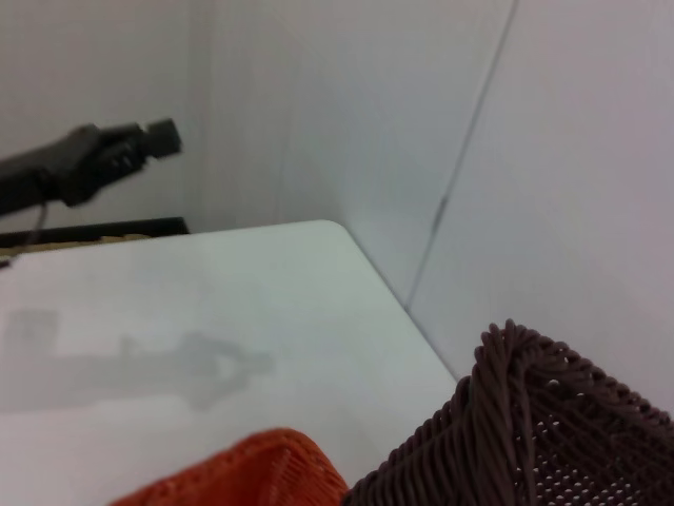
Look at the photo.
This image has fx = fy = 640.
Check whether the distance from the camera to point column 596, row 25 is below 76 centimeters. Return a boolean. -> True
does point column 329, row 365 sit closer to the lens than point column 79, row 439 does
Return a boolean. -> False
What's the distance between point column 429, row 51 and point column 273, row 137 in cm? -> 44.1 centimeters
Looking at this photo, what's the depth of point column 643, row 234 in cm? -> 46.3 centimeters
Less than 50 centimeters between the lens and point column 273, row 137? Return a boolean. -> False
